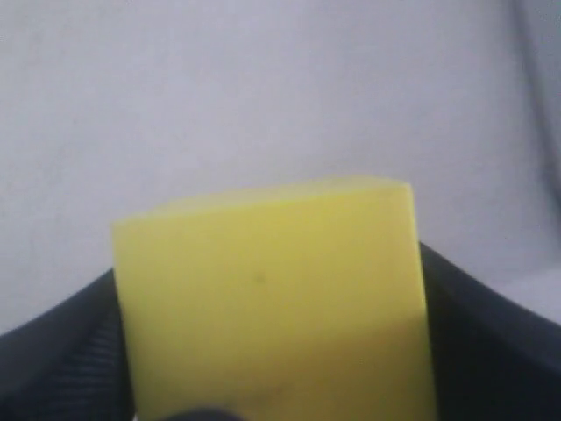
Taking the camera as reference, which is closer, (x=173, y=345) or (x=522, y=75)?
(x=173, y=345)

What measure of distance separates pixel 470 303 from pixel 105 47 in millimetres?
179

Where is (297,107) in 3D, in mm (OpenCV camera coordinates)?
(10, -38, 189)

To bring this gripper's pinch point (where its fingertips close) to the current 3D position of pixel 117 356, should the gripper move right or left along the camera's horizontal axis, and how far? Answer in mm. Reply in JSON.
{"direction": "left", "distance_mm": 33}

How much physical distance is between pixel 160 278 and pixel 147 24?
0.142 metres

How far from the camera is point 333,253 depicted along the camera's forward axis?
0.090m

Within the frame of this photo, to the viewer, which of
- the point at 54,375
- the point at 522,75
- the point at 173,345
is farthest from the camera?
the point at 522,75

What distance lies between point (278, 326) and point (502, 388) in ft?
0.135

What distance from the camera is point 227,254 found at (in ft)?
0.288

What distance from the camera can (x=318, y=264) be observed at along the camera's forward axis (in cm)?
8.9

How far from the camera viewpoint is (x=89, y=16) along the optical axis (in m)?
0.191

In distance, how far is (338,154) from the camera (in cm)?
18.8

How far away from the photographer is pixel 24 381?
6.3cm

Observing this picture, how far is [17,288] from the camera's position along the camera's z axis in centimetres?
19.1

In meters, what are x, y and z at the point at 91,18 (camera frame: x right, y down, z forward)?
(-0.082, -0.077, 0.191)

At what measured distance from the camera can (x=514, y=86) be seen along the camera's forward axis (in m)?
0.186

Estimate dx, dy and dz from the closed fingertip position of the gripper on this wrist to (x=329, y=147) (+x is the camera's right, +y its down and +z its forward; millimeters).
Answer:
(25, -48, 67)

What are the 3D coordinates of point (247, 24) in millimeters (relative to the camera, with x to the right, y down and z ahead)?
(-12, -74, 189)

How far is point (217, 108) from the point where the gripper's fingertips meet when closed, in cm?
9.8

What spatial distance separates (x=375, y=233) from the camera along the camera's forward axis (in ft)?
0.300

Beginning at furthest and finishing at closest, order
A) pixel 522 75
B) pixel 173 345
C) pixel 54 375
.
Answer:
1. pixel 522 75
2. pixel 173 345
3. pixel 54 375

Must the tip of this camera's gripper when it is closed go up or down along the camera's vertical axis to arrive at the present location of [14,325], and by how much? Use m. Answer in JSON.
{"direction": "down", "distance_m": 0.032}

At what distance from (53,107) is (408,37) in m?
0.162

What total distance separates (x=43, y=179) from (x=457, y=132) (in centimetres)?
18.5

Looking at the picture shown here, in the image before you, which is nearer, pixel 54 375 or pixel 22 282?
pixel 54 375

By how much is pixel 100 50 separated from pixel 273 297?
0.509 ft

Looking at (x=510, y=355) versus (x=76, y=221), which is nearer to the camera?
(x=510, y=355)
